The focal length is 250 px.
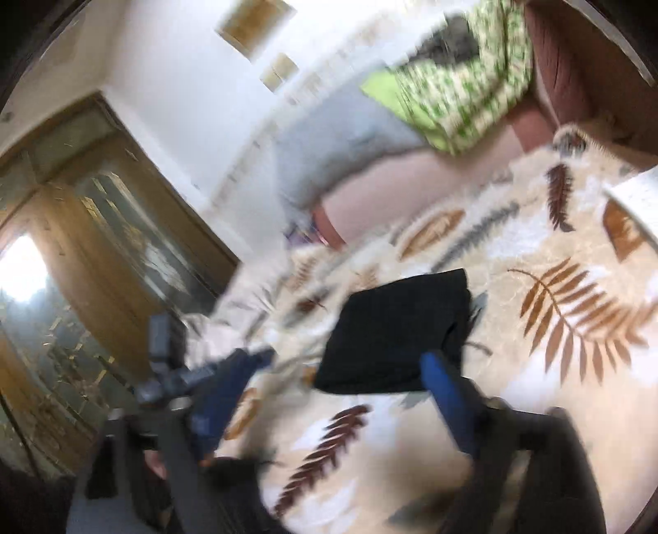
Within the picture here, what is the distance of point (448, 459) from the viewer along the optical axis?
0.15 m

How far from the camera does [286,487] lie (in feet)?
0.76

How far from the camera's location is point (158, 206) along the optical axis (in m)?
1.25

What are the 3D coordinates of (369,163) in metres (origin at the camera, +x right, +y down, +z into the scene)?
(0.095, -0.341, 0.663)

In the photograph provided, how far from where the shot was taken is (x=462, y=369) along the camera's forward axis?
0.21m

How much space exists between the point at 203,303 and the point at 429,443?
1.46 metres

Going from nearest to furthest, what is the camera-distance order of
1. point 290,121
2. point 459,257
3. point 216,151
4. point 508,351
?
1. point 508,351
2. point 459,257
3. point 290,121
4. point 216,151

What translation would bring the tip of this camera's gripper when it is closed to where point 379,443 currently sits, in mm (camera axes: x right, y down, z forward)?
(42, 122, 82)

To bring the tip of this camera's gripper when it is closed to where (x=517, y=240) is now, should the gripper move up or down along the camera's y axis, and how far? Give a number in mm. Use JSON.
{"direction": "up", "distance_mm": 93}

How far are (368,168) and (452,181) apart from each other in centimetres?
24.6

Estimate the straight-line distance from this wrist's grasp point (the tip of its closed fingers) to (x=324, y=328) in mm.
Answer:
350

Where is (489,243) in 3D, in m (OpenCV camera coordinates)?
(0.216, -0.056, 0.307)

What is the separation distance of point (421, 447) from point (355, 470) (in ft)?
0.24

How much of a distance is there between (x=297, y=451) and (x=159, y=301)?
50.68 inches

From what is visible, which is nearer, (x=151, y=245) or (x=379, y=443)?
(x=379, y=443)

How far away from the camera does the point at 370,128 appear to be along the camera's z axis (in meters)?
0.57

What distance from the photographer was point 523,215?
287mm

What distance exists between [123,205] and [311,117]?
4.058 feet

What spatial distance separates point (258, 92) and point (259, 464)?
1.26 meters

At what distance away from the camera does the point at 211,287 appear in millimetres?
1411

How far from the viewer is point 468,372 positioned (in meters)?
0.20

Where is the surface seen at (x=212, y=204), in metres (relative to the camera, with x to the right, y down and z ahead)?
(-0.796, -0.511, 1.451)

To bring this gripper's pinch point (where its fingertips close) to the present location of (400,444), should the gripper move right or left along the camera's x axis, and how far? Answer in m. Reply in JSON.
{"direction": "right", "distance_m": 0.059}

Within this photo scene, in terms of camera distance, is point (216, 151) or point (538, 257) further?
point (216, 151)

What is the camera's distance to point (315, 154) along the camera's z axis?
72.4cm

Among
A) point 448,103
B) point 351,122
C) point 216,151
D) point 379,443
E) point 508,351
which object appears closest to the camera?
point 508,351
